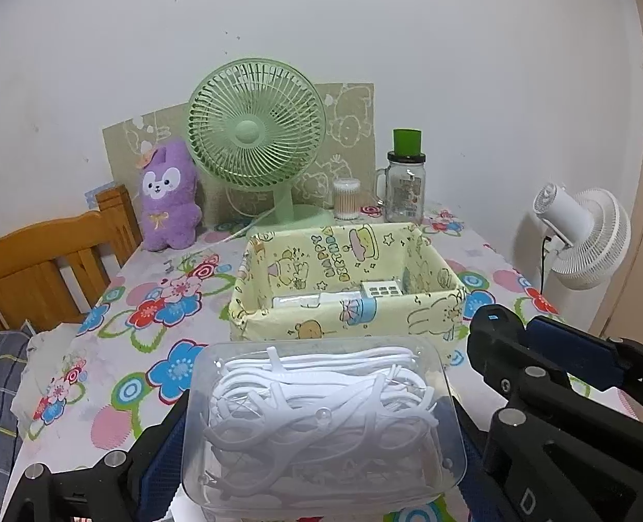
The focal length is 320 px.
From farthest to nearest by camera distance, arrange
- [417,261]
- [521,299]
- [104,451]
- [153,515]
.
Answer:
[521,299] → [417,261] → [104,451] → [153,515]

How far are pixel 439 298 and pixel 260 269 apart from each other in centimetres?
20.1

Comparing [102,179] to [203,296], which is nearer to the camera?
[203,296]

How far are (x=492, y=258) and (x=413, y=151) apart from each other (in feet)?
0.768

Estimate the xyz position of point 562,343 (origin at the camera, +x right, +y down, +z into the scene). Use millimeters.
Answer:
(104, 31, 104)

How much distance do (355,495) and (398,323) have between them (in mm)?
179

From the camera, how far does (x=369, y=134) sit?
2.134 feet

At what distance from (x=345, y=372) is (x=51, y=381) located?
431mm

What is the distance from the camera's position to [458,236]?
0.560 metres

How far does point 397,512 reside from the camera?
17.1 cm

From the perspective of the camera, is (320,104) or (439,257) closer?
(439,257)

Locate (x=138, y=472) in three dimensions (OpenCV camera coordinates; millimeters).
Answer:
(-46, 51, 56)

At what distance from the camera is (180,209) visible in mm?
573

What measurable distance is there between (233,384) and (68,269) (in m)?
0.870

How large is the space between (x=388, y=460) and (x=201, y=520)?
16.8cm

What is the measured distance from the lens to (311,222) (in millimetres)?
595

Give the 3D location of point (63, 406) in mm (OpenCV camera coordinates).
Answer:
(-314, 160, 256)

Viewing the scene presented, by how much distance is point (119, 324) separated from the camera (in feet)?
1.288

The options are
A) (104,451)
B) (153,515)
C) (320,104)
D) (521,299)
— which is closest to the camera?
(153,515)

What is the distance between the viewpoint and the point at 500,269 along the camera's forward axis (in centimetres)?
45.2

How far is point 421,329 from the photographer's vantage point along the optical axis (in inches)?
9.88

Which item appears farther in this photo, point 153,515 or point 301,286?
point 301,286

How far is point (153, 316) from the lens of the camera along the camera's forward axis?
40.3cm
